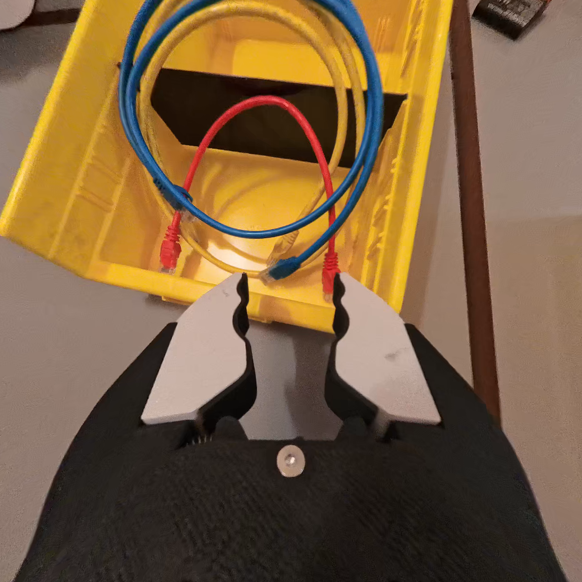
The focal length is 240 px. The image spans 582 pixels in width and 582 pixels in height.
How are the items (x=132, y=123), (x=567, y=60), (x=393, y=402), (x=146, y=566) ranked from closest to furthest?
1. (x=146, y=566)
2. (x=393, y=402)
3. (x=132, y=123)
4. (x=567, y=60)

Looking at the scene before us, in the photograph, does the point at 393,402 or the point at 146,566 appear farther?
the point at 393,402

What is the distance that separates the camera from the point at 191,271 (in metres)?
0.227

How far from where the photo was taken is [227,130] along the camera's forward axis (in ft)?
0.689

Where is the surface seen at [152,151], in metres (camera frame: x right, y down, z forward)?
(-0.104, -0.105, 0.183)

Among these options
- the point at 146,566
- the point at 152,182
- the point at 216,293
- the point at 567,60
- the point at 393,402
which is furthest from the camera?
the point at 567,60

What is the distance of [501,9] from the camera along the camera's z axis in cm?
23.1

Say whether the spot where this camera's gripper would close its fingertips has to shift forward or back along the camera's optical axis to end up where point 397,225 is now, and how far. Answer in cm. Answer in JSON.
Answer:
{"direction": "back", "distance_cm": 2.2}

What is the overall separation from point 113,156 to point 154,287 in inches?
3.99

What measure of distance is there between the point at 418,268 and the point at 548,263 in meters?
0.106

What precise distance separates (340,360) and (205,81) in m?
0.204

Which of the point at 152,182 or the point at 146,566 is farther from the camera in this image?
the point at 152,182

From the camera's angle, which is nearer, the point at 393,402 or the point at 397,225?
the point at 393,402

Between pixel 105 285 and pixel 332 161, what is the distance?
0.233 meters

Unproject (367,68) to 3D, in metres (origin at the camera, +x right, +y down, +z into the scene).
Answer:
(0.042, -0.122, 0.133)

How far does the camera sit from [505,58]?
23.5 cm

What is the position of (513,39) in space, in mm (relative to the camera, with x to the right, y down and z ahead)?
(216, -244, 237)

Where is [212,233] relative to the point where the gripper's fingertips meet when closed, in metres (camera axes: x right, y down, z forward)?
(-0.074, -0.046, 0.086)

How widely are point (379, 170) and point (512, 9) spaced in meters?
0.234

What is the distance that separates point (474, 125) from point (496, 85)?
0.048 metres

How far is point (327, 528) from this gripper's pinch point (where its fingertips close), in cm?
11.4

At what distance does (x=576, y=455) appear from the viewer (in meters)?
0.183

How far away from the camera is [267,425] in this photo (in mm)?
203

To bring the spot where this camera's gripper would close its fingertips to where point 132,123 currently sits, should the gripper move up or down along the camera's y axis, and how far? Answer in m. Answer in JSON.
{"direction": "up", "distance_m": 0.104}

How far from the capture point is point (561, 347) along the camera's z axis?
7.67 inches

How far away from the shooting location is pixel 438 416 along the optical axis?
0.203 ft

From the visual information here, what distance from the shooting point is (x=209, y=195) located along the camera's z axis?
0.235 metres
